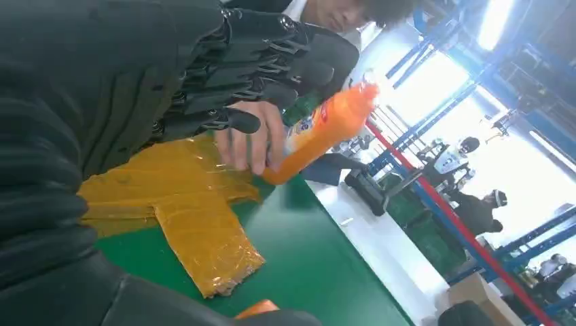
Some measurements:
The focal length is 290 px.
**Question:** Point (x=549, y=229): more than 90 cm from the lens or not?
A. No
B. Yes
**Answer:** B

**Question:** Could you estimate how far point (x=154, y=154) is from the camera?
A. 64.4 cm
B. 37.7 cm
**Answer:** B

**Question:** Distance of point (x=265, y=184) from the lens?
A. 109.9 cm
B. 74.9 cm
C. 51.0 cm
**Answer:** C

